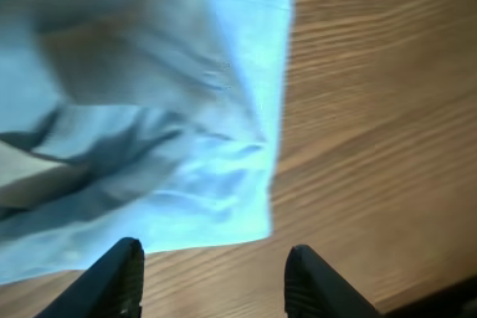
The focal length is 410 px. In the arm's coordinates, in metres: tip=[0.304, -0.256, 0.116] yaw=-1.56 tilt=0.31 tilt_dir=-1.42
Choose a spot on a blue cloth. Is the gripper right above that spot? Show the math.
Blue cloth: at (51, 55)
Spot straight below the gripper: (141, 87)
Error right in the image ≈ -0.040 m
Error up in the image ≈ 0.020 m
Image right, in the arm's axes = (cos(yaw), sin(yaw)) = (cos(-1.56), sin(-1.56)) = (0.011, -1.000)
Image up, in the arm's axes = (-sin(yaw), cos(yaw)) = (1.000, 0.011)
Move = error right × image right + error up × image up = -0.040 × (0.011, -1.000) + 0.020 × (1.000, 0.011) = (0.020, 0.040) m
New position = tip + move = (0.304, -0.256) + (0.020, 0.040) = (0.324, -0.216) m
Distance to move = √(0.020² + 0.040²) = 0.045 m
Lined up (within 0.02 m)? 0.045 ≥ 0.02, so no
